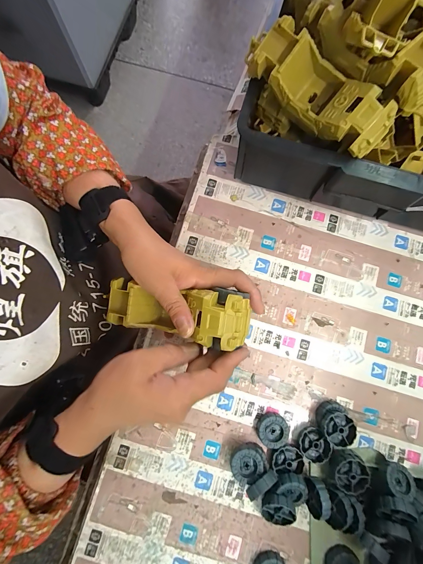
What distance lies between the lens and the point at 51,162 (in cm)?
27.6

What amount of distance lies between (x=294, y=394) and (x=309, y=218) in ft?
0.82

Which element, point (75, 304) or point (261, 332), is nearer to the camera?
point (75, 304)

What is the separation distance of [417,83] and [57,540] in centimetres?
138.3

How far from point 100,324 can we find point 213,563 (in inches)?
12.34

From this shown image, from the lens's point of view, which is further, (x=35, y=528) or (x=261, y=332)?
(x=261, y=332)

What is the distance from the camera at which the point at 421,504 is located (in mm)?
292

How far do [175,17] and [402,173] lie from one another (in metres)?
1.83

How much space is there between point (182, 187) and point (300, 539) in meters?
0.64

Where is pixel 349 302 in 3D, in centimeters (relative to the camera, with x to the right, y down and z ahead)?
(19.6, 2.9, 36.3)

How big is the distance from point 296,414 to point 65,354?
11.44 inches

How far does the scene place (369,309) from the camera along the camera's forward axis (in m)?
0.36

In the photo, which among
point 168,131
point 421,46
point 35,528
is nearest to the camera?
point 35,528

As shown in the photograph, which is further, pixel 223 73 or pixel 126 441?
pixel 223 73

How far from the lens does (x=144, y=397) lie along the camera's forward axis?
0.700 ft

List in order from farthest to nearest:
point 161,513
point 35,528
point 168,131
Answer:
point 168,131
point 161,513
point 35,528

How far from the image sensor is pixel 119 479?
1.028ft

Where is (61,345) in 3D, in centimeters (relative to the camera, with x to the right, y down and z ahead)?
(-15.6, 6.6, 26.8)

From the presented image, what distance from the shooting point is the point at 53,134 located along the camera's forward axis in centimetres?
27.9

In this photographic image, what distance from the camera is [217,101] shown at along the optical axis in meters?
1.29

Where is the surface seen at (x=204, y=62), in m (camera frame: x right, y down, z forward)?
(-0.040, -1.159, 1.357)

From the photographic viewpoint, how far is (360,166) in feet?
0.92

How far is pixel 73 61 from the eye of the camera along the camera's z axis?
1.01 metres
